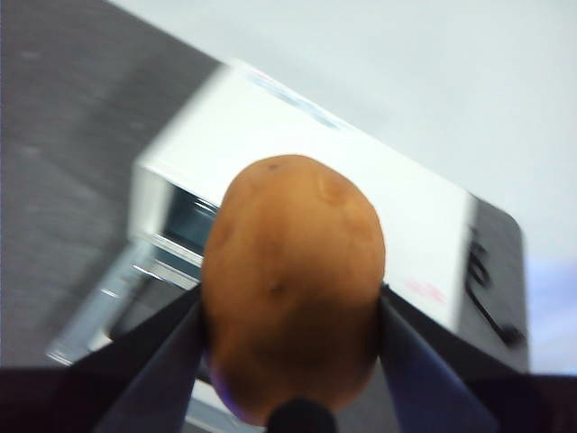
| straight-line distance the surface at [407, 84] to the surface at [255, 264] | 69 cm. |
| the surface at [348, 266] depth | 10 cm. |
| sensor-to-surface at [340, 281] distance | 10 cm. |
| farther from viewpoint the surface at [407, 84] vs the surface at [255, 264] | The surface at [407, 84]. |
